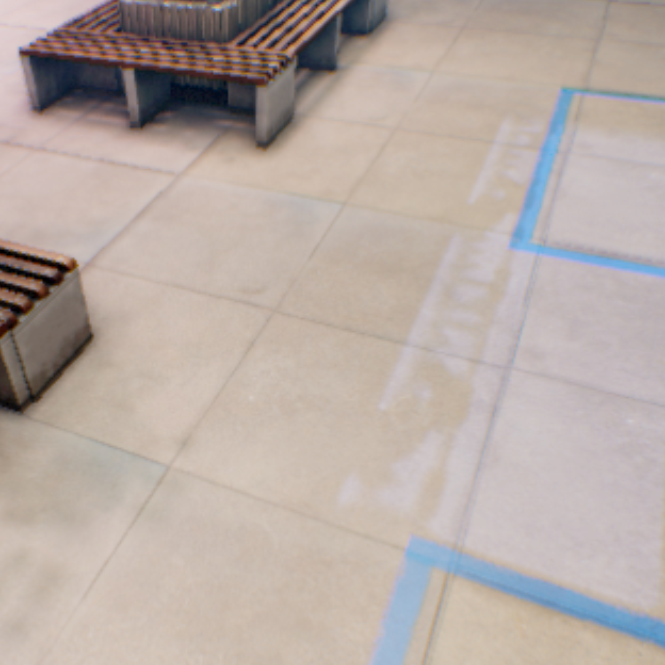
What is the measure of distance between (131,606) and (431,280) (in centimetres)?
309

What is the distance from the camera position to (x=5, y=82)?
7.67 meters

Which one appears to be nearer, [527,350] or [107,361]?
[107,361]

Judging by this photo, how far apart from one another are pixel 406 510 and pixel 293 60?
469 centimetres

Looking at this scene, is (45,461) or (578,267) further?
(578,267)

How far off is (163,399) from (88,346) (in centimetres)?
73

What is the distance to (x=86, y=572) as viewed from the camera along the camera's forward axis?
117 inches

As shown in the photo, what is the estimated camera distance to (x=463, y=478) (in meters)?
3.65

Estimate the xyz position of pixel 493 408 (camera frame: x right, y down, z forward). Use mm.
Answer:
(871, 455, 4077)

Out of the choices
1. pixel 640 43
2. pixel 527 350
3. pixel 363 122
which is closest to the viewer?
pixel 527 350

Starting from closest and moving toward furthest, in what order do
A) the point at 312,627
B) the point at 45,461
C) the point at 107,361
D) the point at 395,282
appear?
the point at 312,627 < the point at 45,461 < the point at 107,361 < the point at 395,282

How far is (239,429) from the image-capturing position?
149 inches

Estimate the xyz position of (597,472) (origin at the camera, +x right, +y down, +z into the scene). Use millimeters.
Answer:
(1321, 746, 3766)

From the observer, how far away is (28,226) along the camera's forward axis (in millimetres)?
5302

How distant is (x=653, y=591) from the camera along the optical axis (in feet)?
10.6

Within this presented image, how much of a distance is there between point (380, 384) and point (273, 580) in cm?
147

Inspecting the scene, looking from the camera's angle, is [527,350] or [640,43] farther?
[640,43]

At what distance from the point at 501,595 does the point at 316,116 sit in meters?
5.26

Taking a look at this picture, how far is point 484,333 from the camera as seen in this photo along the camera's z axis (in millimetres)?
4602

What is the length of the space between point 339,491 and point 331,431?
418mm

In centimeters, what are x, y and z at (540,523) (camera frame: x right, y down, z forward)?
(98, 95, 347)

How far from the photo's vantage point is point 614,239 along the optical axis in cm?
556

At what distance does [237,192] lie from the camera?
5.87 meters
